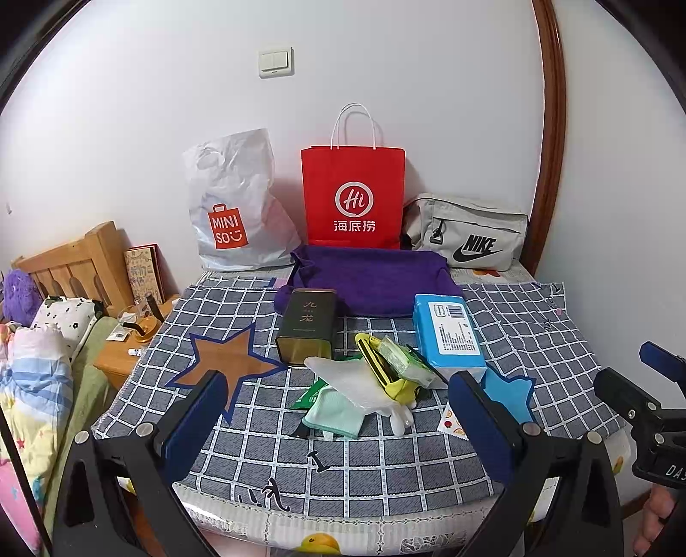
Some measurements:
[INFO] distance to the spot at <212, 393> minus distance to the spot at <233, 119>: -449 millimetres
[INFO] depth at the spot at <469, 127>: 542 millimetres
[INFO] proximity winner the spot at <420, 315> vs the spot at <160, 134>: The spot at <420, 315>
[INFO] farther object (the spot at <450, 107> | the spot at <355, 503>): The spot at <450, 107>
